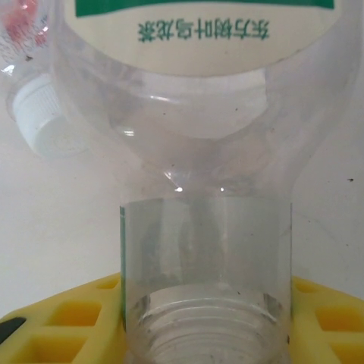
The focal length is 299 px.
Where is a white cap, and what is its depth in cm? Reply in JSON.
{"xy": [38, 121], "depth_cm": 10.3}
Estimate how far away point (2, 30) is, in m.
0.15
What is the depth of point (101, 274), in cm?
13.3
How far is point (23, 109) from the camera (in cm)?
10.4
